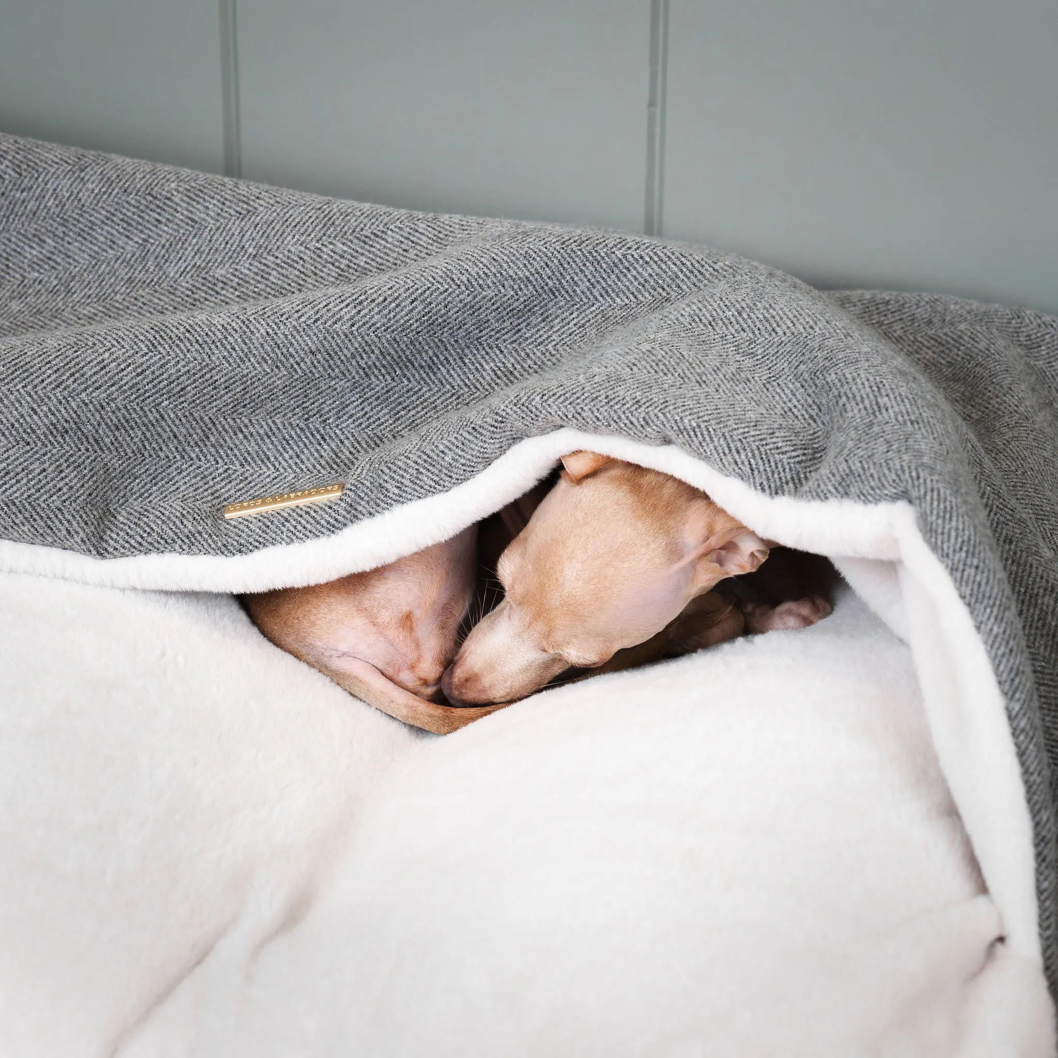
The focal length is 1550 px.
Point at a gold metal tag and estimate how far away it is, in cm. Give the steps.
Pixel: (283, 500)
Edge pixels: (224, 512), (344, 487)
Span in the image = sqrt((344 - 224)^2 + (512 - 487)^2) = 123 px
True span: about 6.3 cm
Depth = focal length * true span / span in the image = 1550 * 6.3 / 123 = 79.4 cm
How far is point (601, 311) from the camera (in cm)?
83.4
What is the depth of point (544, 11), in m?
0.971
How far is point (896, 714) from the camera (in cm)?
71.0
